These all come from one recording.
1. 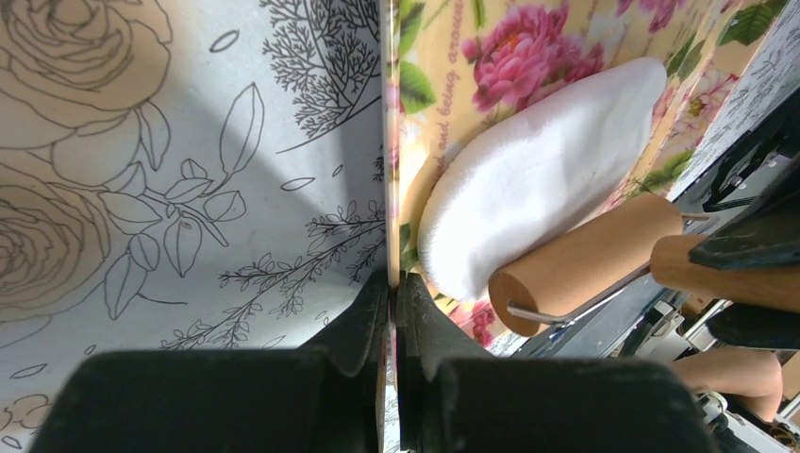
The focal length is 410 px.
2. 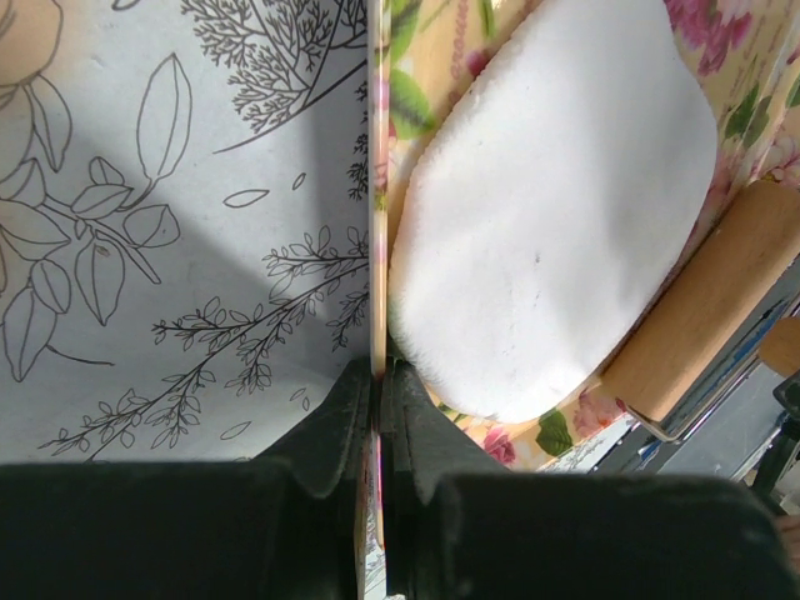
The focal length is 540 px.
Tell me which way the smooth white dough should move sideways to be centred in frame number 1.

left

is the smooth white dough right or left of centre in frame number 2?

right

